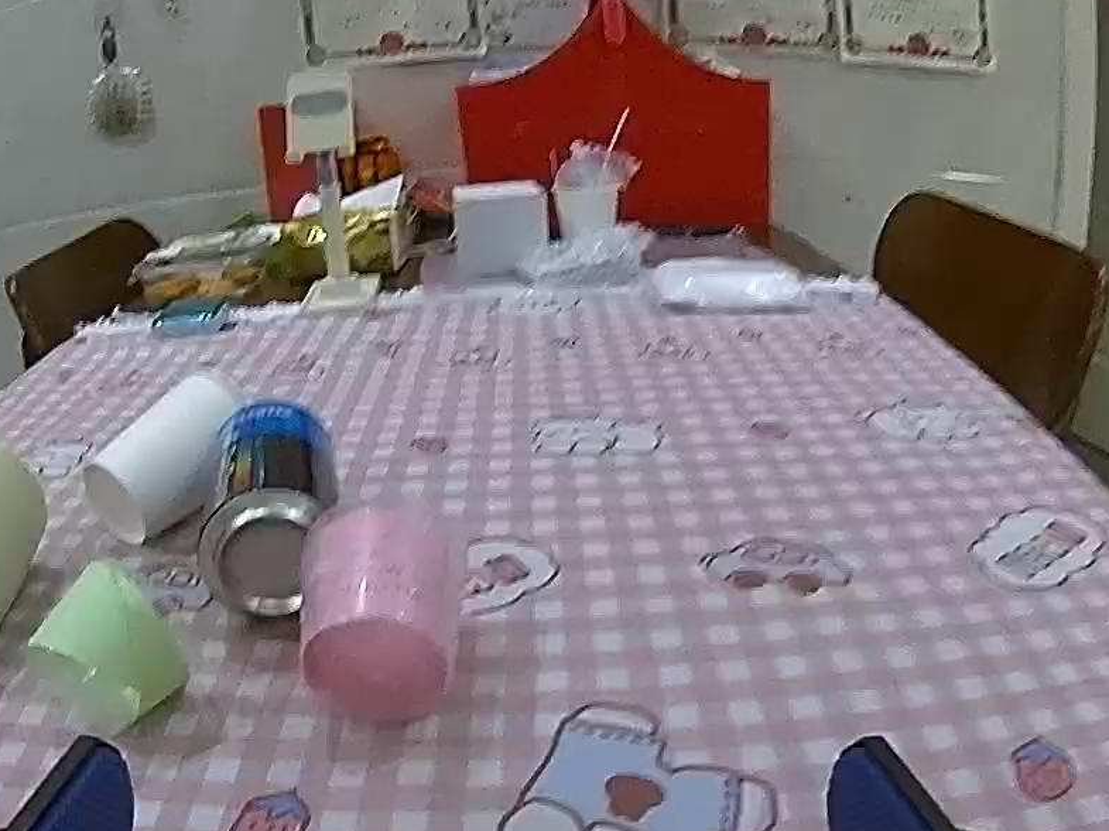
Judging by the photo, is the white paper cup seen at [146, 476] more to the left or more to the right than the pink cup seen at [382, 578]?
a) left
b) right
a
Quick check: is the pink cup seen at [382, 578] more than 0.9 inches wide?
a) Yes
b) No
a
